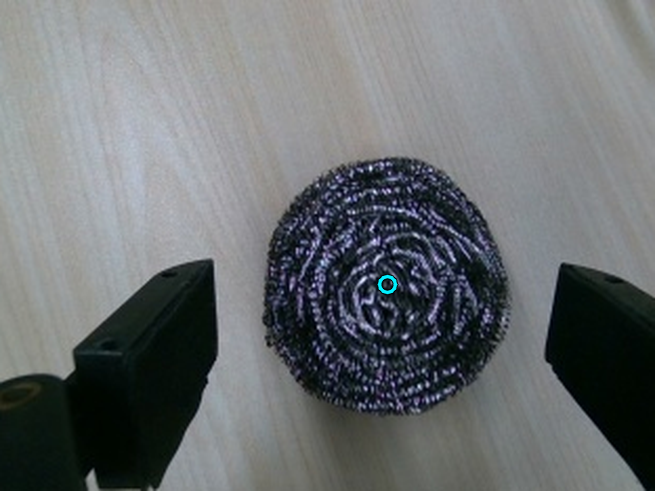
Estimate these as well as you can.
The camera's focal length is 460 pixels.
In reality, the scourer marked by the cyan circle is 5.5 centimeters wide.
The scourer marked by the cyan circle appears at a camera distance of 10.1 centimeters.
